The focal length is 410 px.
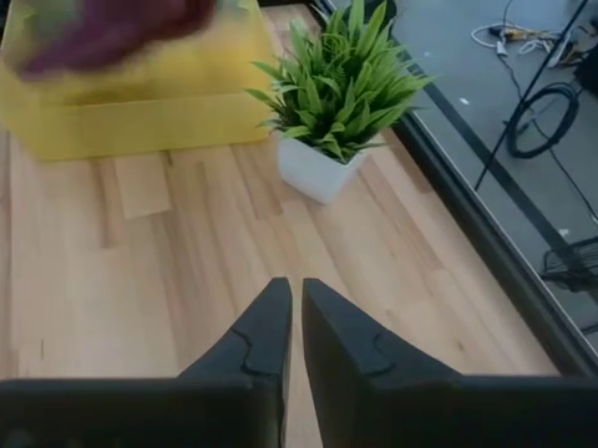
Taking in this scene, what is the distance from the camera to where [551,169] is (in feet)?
5.485

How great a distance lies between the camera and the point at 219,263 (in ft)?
1.073

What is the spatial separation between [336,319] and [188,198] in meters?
0.301

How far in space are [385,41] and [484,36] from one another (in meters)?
2.265

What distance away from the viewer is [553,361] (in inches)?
12.77

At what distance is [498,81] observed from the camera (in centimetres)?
196.6

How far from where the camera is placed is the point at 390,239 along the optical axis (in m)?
0.366

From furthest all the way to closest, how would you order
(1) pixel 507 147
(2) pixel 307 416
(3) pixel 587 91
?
(3) pixel 587 91, (1) pixel 507 147, (2) pixel 307 416

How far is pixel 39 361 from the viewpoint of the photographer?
0.861 feet

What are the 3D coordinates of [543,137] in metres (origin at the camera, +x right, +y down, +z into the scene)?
(0.980, -0.349, 1.722)

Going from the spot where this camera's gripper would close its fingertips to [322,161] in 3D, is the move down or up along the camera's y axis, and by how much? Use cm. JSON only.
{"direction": "up", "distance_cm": 6.9}

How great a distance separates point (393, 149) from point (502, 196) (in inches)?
51.22

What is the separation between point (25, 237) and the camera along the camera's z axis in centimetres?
31.3

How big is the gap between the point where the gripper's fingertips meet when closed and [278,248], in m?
0.235

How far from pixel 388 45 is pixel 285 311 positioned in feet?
0.803

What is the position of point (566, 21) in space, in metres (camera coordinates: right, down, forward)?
(1.432, -1.093, 2.320)

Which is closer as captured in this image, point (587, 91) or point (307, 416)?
point (307, 416)

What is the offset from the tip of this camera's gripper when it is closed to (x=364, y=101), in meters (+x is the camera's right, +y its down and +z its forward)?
(0.044, -0.103, 0.173)

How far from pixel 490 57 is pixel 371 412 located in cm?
236.6

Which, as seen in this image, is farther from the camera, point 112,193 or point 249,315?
point 112,193

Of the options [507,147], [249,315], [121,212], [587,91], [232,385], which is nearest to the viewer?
[232,385]

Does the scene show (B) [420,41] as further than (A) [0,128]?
Yes

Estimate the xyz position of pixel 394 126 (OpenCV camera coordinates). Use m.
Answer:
(0.100, -0.104, 0.442)

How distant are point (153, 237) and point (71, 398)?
31.6cm

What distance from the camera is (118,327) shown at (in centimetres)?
28.5

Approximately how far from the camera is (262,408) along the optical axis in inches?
1.39

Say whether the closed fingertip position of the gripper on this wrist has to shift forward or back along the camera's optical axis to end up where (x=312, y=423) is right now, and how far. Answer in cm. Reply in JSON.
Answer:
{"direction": "forward", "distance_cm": 16.1}
